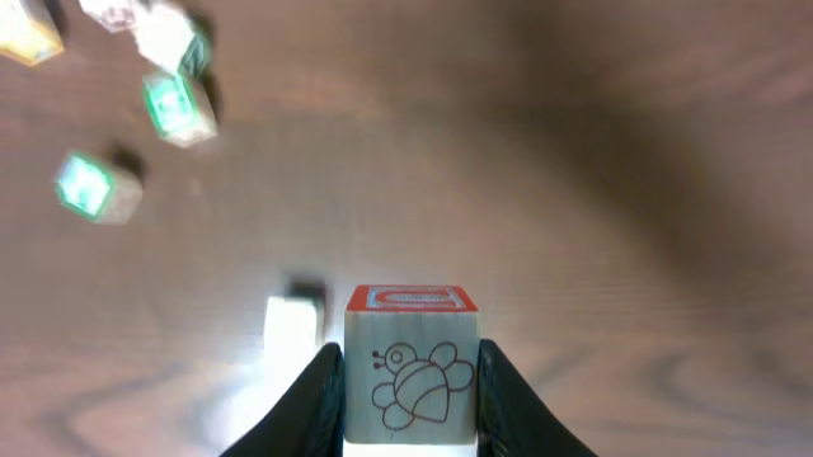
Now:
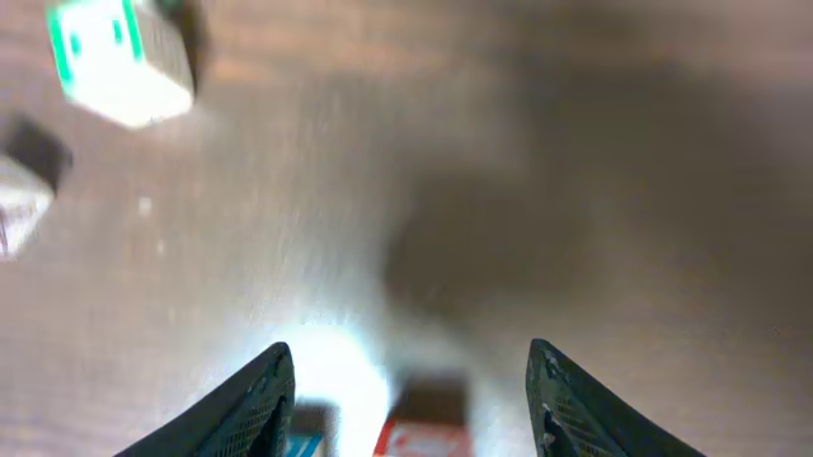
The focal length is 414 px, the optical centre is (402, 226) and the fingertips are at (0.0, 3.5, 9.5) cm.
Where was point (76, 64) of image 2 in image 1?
[163, 120]
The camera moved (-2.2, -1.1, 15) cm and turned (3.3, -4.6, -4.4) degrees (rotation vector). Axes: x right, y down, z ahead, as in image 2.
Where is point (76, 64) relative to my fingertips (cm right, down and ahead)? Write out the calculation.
Same point in image 1: (163, 120)
Lens distortion: small
With the camera's turn undone = (163, 120) rotated by (-3.3, 4.6, 4.4) degrees = (216, 133)
Disparity in x = 216 - 76 = 140 px
Pixels from centre = 216 - 402 = -186 px
Depth = (focal length * move right - pixels from centre * move ahead) / disparity = (414 * (-2.2) - (-186) * 15) / 140 = (-910.8 - (-2790)) / 140 = 1879.2 / 140 = 13.4 cm
Right of the camera ~ -10.7 cm
Down from the camera ~ -5.3 cm
Offset = (right, down, depth) - fingertips = (-10.7, -5.3, 13.4) - (0.0, 3.5, 9.5) = (-10.7, -8.8, 3.9) cm
Between the fingers? no
